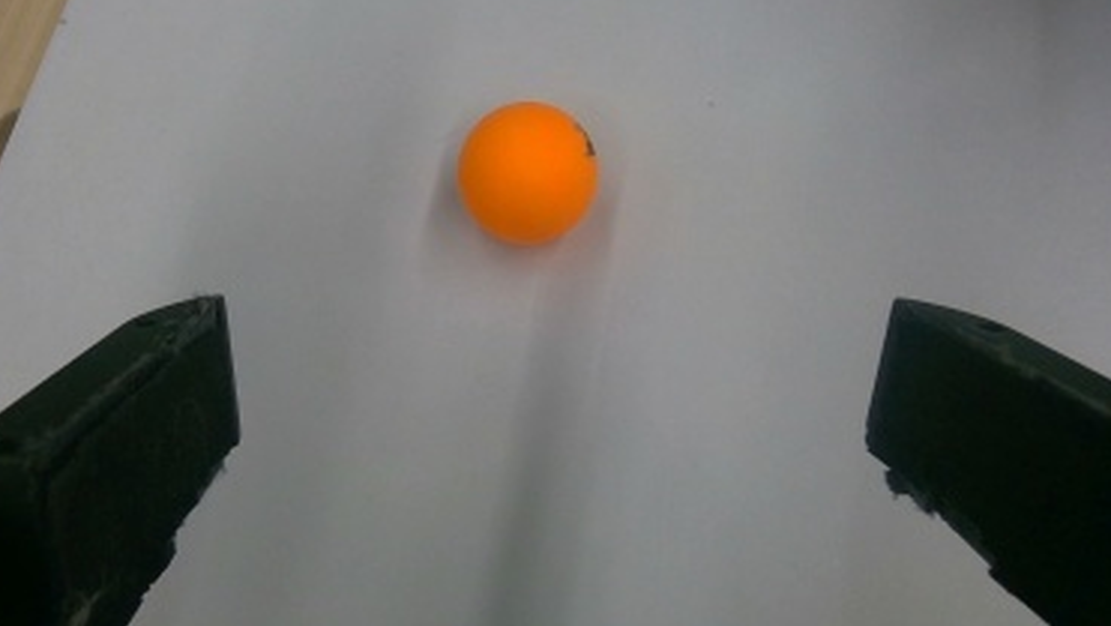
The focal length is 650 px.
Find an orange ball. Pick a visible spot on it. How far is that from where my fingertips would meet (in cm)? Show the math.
Where the fingertips would meet: at (549, 318), depth ≈ 11.4 cm
Orange ball: at (528, 160), depth ≈ 17.5 cm
Ahead = object depth − fingertip depth = 17.5 − 11.4 = 6.1 cm
Right of the fingertips ≈ 0.0 cm
Down from the fingertips ≈ -3.8 cm
Distance = √(ahead² + right² + down²) = √(6.1² + 0.0² + (-3.8)²) = 7.2 cm
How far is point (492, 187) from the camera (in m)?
0.178
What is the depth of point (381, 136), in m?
0.229
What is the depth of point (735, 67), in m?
0.219
